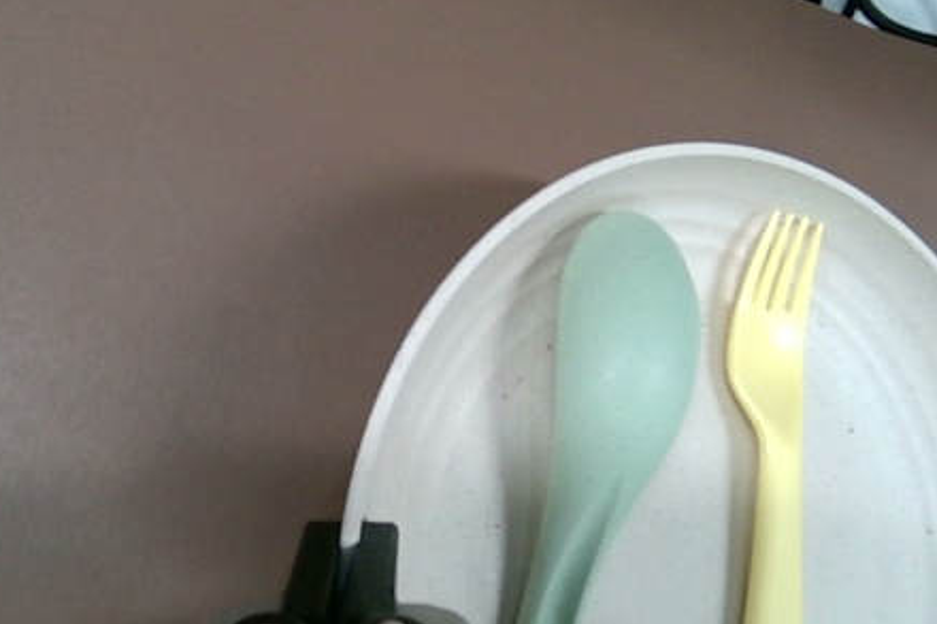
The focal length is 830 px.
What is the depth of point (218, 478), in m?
0.220
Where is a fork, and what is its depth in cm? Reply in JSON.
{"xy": [765, 352], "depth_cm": 21.0}
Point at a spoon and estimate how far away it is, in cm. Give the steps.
Position in the image: (629, 335)
Edge pixels: (598, 560), (642, 215)
Size in the image = sqrt((642 - 598)^2 + (560 - 215)^2) = 348 px
True size: about 8.1 cm
Distance from the camera = focal length * true size / size in the image = 830 * 8.1 / 348 = 19.3 cm
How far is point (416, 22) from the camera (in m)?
0.257
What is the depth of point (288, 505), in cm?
22.2
